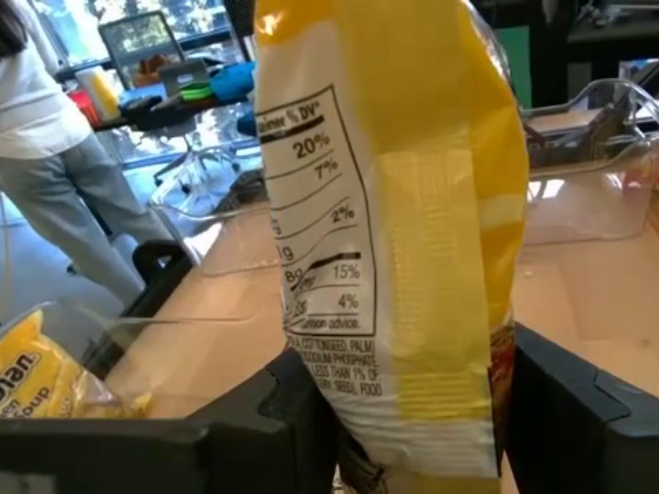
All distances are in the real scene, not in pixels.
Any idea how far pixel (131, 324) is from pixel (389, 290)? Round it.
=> It comes to 49 centimetres.
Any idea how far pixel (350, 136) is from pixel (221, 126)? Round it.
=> It comes to 350 centimetres.
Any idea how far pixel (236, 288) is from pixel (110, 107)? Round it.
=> It comes to 192 centimetres.
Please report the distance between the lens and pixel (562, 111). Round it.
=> Somewhere near 53 centimetres.
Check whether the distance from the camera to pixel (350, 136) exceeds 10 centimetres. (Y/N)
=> N
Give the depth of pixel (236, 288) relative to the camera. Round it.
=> 52 centimetres.
